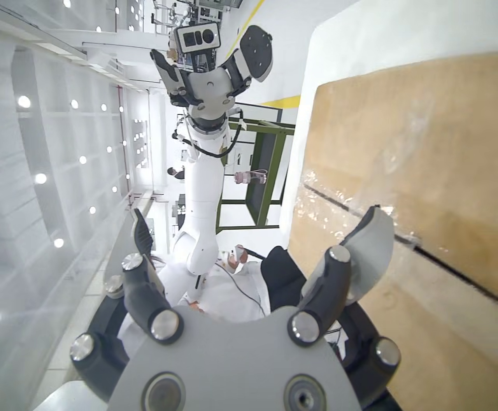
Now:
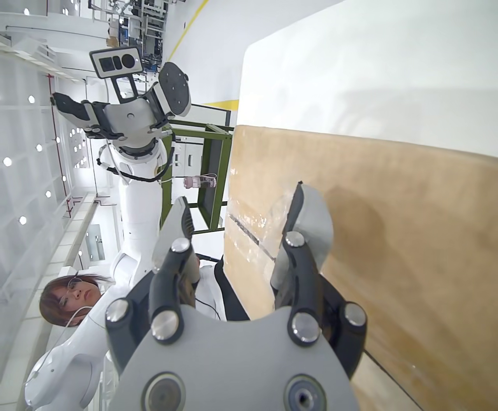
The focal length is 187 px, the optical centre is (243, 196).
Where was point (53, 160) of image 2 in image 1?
[120, 160]
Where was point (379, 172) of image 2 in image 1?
out of view
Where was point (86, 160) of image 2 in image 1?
[146, 162]
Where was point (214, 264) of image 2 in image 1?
[260, 260]
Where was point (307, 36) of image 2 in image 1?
[386, 5]
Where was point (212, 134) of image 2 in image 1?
[266, 128]
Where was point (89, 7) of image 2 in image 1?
[152, 22]
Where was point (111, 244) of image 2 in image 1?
[162, 237]
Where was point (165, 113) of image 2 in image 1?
[244, 78]
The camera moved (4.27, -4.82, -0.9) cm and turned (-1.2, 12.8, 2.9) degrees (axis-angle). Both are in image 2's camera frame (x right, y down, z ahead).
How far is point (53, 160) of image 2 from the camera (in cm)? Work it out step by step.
In image 1: (120, 160)
Lens distortion: too large to triangulate
Estimated depth ≈ 519.1 cm
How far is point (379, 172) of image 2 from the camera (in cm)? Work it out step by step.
In image 1: out of view, so can't triangulate
Estimated depth ≈ 9.3 cm
